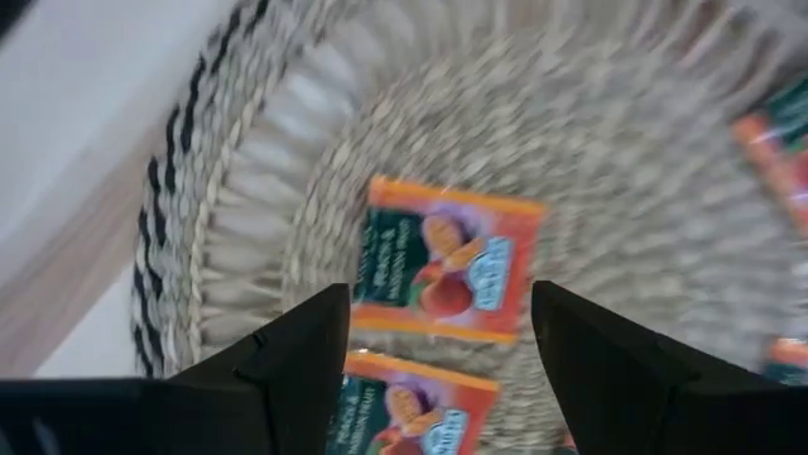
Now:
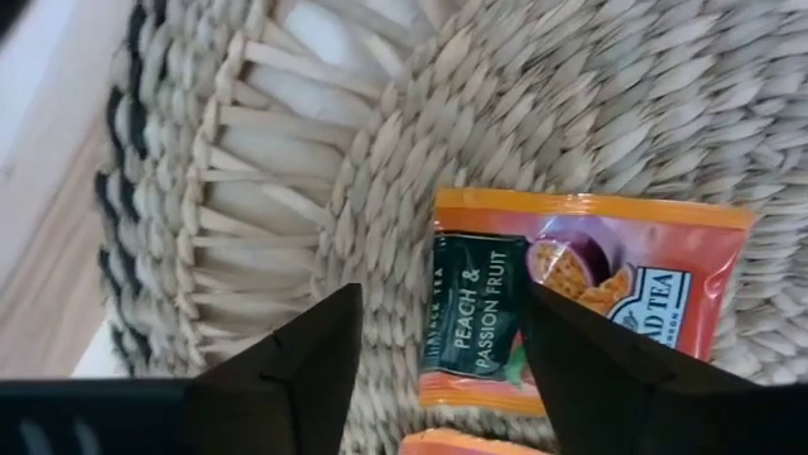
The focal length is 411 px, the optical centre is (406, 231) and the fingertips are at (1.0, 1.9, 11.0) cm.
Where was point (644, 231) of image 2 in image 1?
[488, 214]
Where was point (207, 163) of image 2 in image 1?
[229, 160]
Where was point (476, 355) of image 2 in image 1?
[390, 289]
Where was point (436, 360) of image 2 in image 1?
[365, 293]
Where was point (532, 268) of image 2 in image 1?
[424, 233]
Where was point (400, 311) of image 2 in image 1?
[344, 262]
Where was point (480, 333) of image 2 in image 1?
[393, 274]
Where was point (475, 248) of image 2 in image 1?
[391, 219]
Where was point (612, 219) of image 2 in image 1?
[470, 206]
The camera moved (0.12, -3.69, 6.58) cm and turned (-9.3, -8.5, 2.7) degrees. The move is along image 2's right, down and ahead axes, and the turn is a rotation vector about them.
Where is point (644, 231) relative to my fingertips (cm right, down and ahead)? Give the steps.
Match in image 1: (488, 214)
Lens distortion: small
Corrected for the turn = (488, 214) rotated by (9.3, 8.5, -2.7) degrees = (554, 138)
Disparity in y = 138 − 231 = -93 px
Pixels from centre = 138 − 231 = -93 px
Depth = (focal length × move down − pixels from centre × move ahead) ÷ disparity = (411 × (-3.69) − (-93) × 6.58) ÷ (-93) = (-1516.59 − (-611.94)) ÷ (-93) = -904.65 ÷ (-93) = 9.7 cm
Right of the camera = (x − centre x) × depth ÷ focal length = (644 − 406) × 9.7 ÷ 411 = 5.6 cm
Down from the camera = (y − centre y) × depth ÷ focal length = (231 − 231) × 9.7 ÷ 411 = 0.0 cm
Offset = (right, down, depth) − fingertips = (5.6, 0.0, 9.7) − (1.0, 1.9, 11.0) = (4.6, -1.9, -1.3) cm
Is that point where the fingertips would close? no
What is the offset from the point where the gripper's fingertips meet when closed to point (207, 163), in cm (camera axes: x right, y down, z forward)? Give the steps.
Match in image 1: (229, 160)
Lens distortion: small
Corrected for the turn = (229, 160) rotated by (9.3, 8.5, -2.7) degrees = (287, 101)
Disparity in x = 287 − 207 = 80 px
Pixels from centre = 287 − 406 = -119 px
Depth = (focal length × move right − pixels from centre × move ahead) ÷ disparity = (411 × 0.12 − (-119) × 6.58) ÷ 80 = (49.32 − (-783.02)) ÷ 80 = 832.34 ÷ 80 = 10.4 cm
Right of the camera = (x − centre x) × depth ÷ focal length = (207 − 406) × 10.4 ÷ 411 = -5.0 cm
Down from the camera = (y − centre y) × depth ÷ focal length = (163 − 231) × 10.4 ÷ 411 = -1.7 cm
Offset = (right, down, depth) − fingertips = (-5.0, -1.7, 10.4) − (1.0, 1.9, 11.0) = (-6.0, -3.6, -0.6) cm
Is that point where the fingertips would close? no
